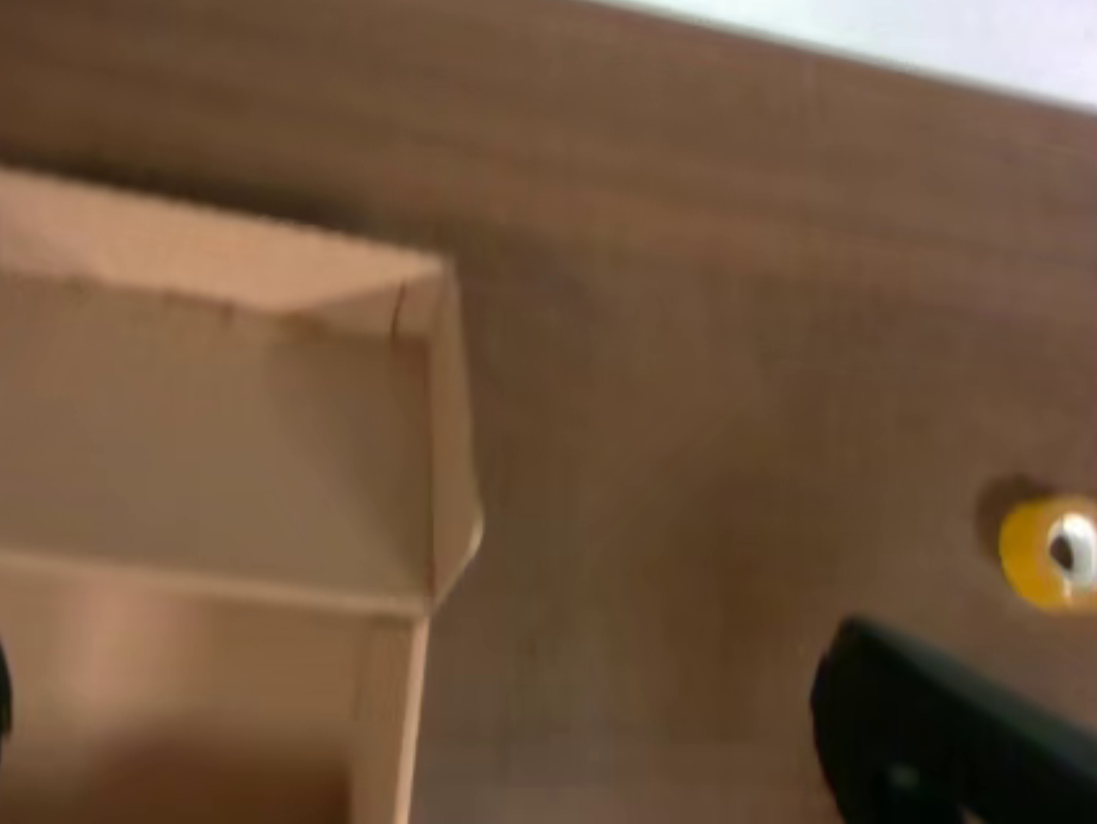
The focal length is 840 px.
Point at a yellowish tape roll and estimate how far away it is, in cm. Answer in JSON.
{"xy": [1062, 551], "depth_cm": 42.2}
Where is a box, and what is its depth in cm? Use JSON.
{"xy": [99, 432], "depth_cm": 29.3}
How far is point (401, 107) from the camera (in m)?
0.429
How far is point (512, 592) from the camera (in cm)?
37.1
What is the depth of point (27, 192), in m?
0.318
